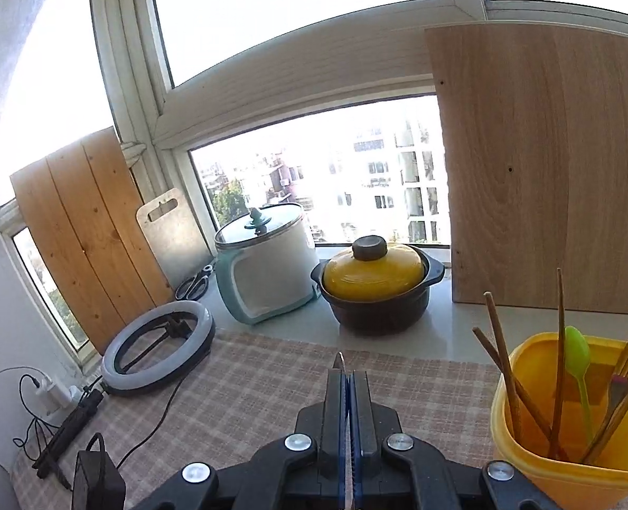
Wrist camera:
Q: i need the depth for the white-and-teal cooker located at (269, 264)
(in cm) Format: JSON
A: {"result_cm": 52.0}
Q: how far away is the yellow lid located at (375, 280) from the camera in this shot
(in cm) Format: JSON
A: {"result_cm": 42.4}
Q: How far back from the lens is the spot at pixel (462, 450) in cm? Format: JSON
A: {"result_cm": 25.8}
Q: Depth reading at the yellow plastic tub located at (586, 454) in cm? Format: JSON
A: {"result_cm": 15.3}
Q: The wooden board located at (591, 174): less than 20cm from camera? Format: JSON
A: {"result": false}
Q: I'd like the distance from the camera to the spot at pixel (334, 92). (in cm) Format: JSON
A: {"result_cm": 48.2}
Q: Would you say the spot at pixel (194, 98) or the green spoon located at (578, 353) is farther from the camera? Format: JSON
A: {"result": "spot at pixel (194, 98)"}
